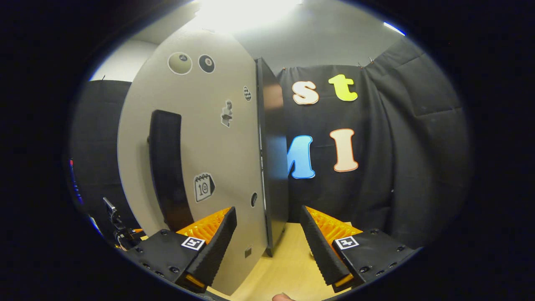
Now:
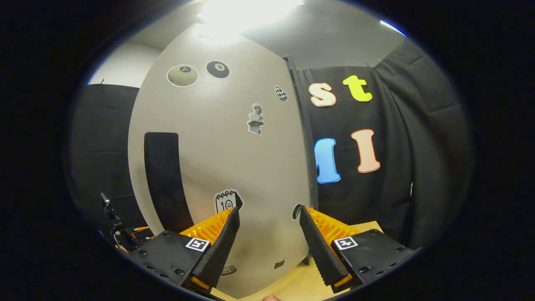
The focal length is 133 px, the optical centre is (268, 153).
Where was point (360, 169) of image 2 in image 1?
[336, 167]
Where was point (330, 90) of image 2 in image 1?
[314, 88]
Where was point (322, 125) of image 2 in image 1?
[301, 122]
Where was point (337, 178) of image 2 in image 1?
[312, 175]
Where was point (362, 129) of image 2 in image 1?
[342, 128]
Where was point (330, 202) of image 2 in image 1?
[302, 199]
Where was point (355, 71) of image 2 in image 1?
[344, 70]
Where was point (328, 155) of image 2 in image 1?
[304, 151]
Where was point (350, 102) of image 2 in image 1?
[334, 101]
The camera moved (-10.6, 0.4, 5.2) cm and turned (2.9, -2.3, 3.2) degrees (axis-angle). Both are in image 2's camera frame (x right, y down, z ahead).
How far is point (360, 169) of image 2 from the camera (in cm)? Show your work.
In image 1: (336, 167)
Lens distortion: too large to triangulate
Estimated depth ≈ 66.9 cm
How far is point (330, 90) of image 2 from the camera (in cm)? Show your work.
In image 1: (314, 88)
Lens distortion: too large to triangulate
Estimated depth ≈ 76.4 cm
